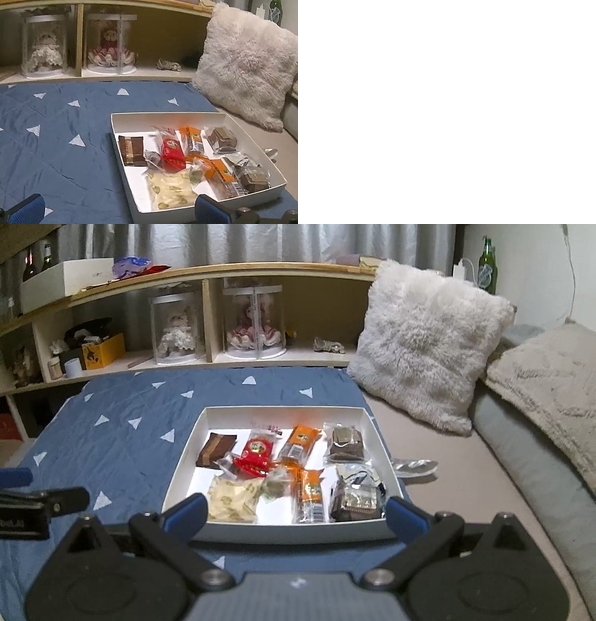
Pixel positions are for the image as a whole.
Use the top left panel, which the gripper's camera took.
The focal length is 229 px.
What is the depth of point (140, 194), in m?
0.393
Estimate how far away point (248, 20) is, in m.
0.593
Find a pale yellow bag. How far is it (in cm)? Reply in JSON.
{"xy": [171, 191], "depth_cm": 37.1}
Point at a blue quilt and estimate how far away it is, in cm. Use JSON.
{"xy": [13, 139], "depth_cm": 46.6}
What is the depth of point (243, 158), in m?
0.457
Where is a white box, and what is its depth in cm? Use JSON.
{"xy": [208, 116], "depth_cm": 57.1}
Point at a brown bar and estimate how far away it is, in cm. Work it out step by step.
Location: (132, 150)
Edges: (120, 152), (143, 149)
Apparent span = √((143 - 120)² + (152 - 149)²) = 23 px
Physical span ≈ 4.9 cm
Distance from the camera = focal length × physical span / apparent span = 229 × 4.9 / 23 = 48.8 cm
